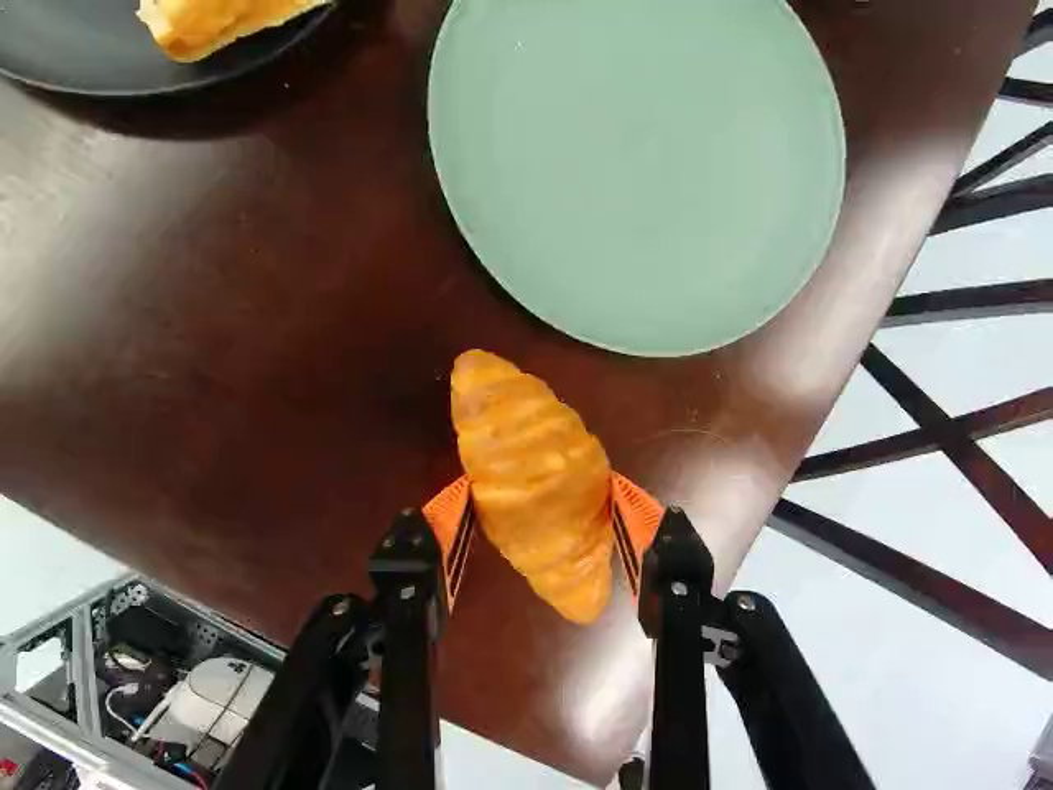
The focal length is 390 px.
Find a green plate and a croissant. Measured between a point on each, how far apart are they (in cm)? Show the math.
Green plate: at (637, 155), depth ≈ 23.4 cm
Croissant: at (538, 469), depth ≈ 16.4 cm
Gap in the image plane ≈ 18.8 cm
Depth gap = 23.4 − 16.4 = 7.0 cm
Distance = √(gap in the image plane² + depth gap²) = √(18.8² + 7.0²) = 20.1 cm
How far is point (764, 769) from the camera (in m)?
0.096
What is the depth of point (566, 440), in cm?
17.1
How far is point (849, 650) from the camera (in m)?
1.180
